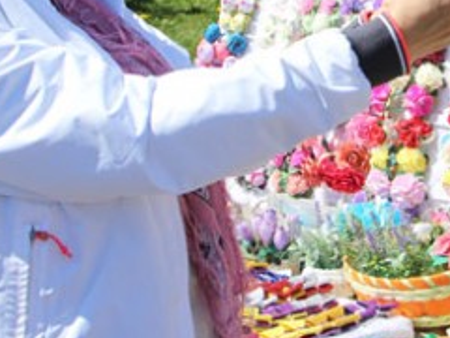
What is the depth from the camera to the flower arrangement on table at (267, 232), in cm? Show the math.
Edge pixels: (236, 231), (298, 231)
True size across the line of sight ≈ 17.4 cm
Size in the image = 298 - 236 = 62 px
Focal length ≈ 1260 px
Depth = focal length · true size / size in the image = 1260 · 17.4 / 62 = 353.6 cm
